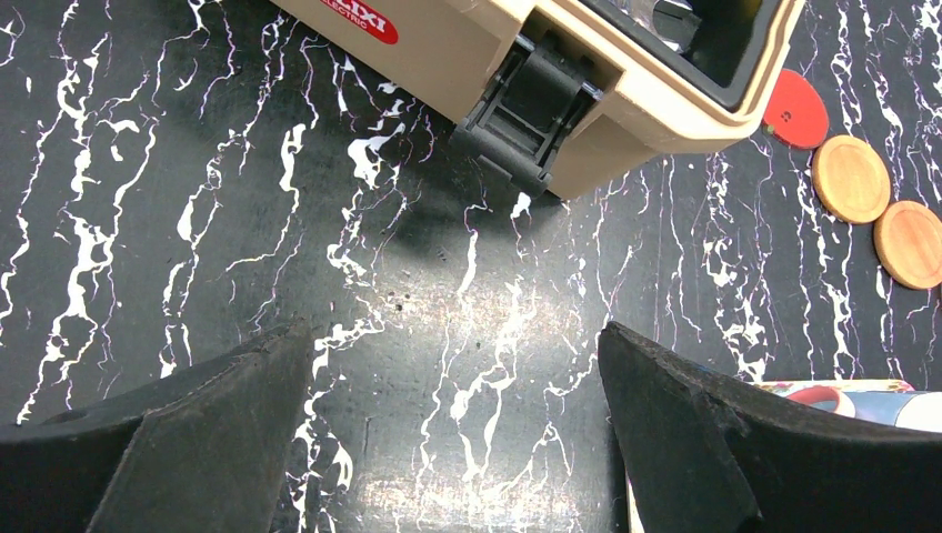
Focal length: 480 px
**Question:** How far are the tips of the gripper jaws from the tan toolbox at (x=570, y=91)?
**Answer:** 5.6 in

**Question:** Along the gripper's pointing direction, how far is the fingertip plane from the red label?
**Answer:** 9.4 in

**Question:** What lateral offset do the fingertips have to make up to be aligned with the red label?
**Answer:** left 2.1 in

